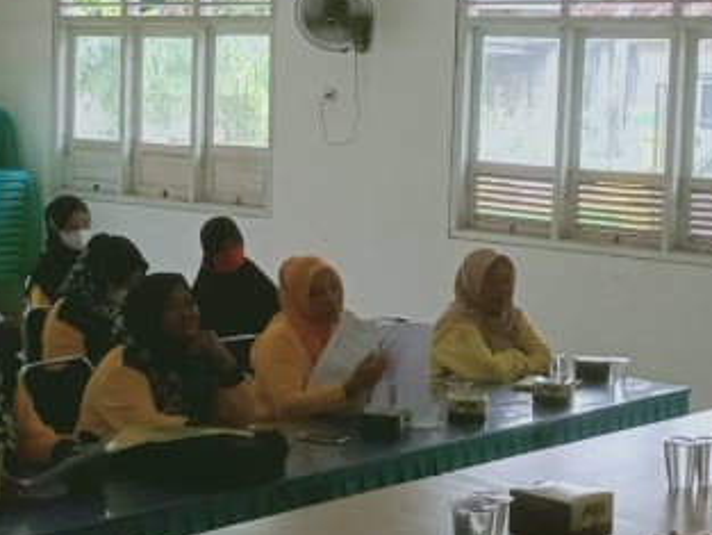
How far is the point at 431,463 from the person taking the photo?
14.5 ft

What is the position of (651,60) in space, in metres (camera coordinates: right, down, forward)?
(1.43, -1.00, 7.85)

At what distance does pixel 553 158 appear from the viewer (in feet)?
26.9

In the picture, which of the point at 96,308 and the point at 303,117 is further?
the point at 303,117

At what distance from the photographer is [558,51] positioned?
26.7 ft

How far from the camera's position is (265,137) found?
9434 millimetres

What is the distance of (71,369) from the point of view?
4.83 meters

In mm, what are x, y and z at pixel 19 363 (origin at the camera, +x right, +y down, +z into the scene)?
(-1082, 306, 5233)

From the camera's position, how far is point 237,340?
551cm

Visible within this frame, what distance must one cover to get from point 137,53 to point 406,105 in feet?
7.08

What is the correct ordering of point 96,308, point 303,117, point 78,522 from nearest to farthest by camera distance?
point 78,522, point 96,308, point 303,117

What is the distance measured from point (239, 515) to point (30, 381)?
42.6 inches

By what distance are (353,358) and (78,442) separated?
79 cm

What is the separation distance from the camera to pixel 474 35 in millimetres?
8420

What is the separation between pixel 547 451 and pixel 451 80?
4.44 metres

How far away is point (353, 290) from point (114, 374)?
459 centimetres

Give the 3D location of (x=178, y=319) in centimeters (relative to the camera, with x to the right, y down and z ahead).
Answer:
(-49, 14, 450)

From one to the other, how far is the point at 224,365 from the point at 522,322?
56.0 inches

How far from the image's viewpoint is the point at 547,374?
548cm

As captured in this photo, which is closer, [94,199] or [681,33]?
[681,33]

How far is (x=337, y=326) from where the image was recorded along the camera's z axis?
4.72m

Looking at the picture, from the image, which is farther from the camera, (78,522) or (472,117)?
(472,117)

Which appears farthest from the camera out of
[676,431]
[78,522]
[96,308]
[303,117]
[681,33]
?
[303,117]
